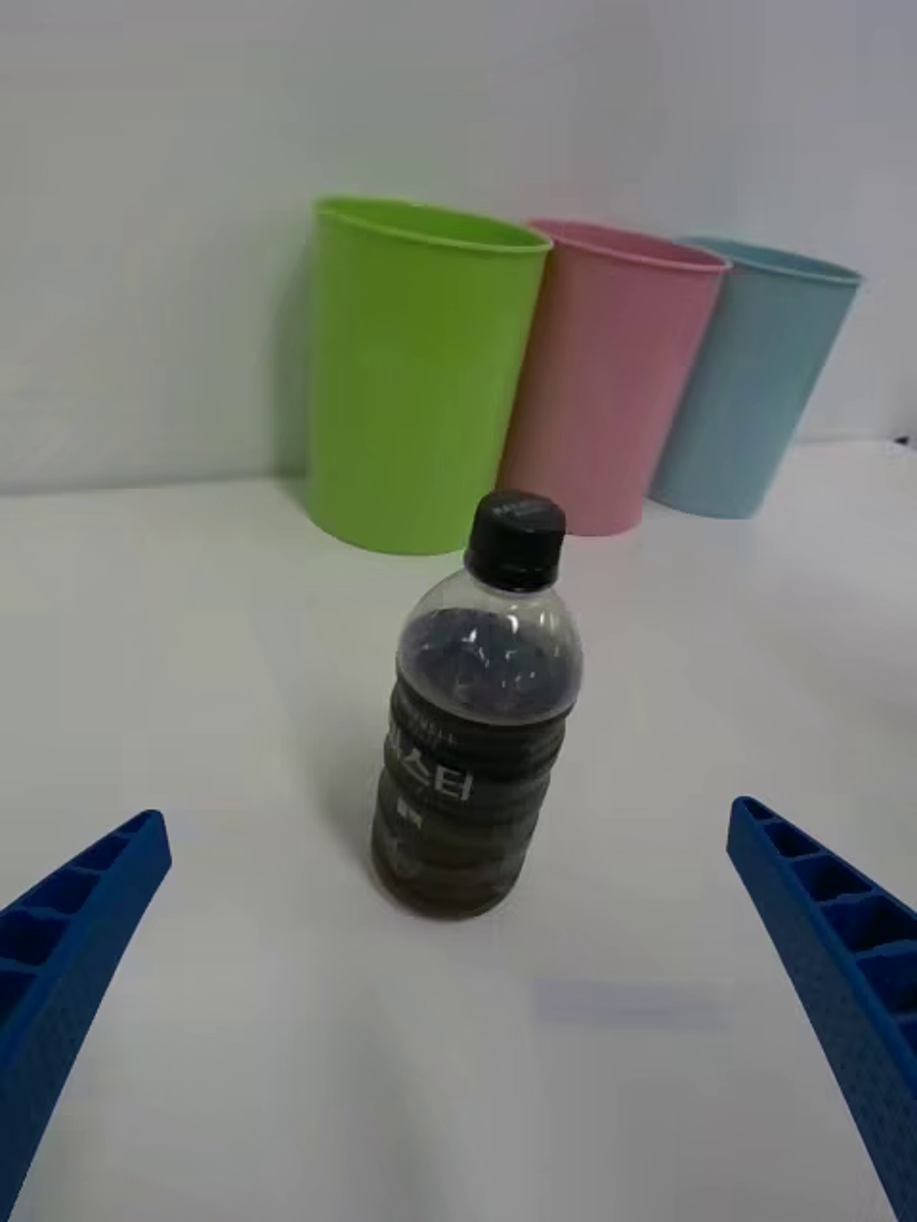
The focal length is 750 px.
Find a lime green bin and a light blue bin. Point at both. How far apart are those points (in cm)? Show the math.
Lime green bin: pixel (419, 350), depth ≈ 48.8 cm
Light blue bin: pixel (768, 333), depth ≈ 62.3 cm
Offset in the image plane ≈ 29.2 cm
Depth offset = 62.3 - 48.8 = 13.5 cm
Straight-line distance = sqrt(offset in the image plane^2 + depth offset^2) = sqrt(29.2^2 + 13.5^2) = 32.2 cm
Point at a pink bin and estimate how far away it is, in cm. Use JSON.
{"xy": [612, 340], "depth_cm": 55.5}
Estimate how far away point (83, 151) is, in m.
0.47
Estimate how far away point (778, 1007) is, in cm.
30.7
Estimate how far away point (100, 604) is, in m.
0.47
